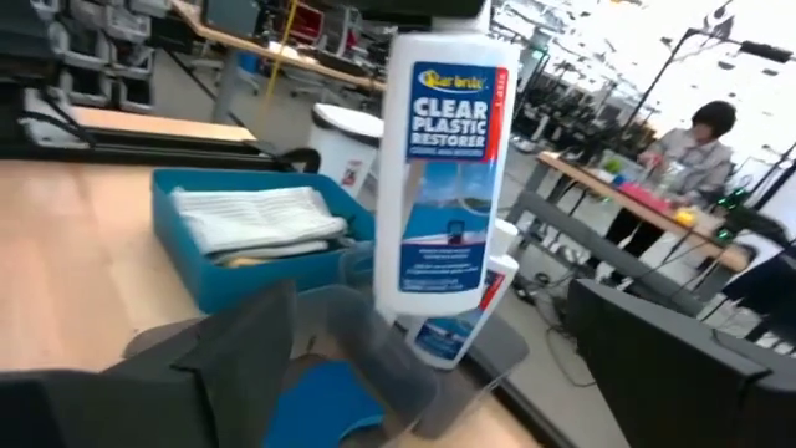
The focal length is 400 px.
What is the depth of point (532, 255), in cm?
324.8
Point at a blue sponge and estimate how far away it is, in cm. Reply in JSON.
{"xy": [327, 406], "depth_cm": 33.7}
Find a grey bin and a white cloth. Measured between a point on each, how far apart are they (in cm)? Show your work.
Grey bin: at (137, 88), depth ≈ 199.2 cm
White cloth: at (269, 218), depth ≈ 48.4 cm
Difference across the image ≈ 134.3 cm
Depth difference = 199.2 − 48.4 = 150.8 cm
Distance = √(difference across the image² + depth difference²) = √(134.3² + 150.8²) = 201.9 cm
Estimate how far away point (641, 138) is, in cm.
278.9
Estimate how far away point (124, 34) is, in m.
1.760
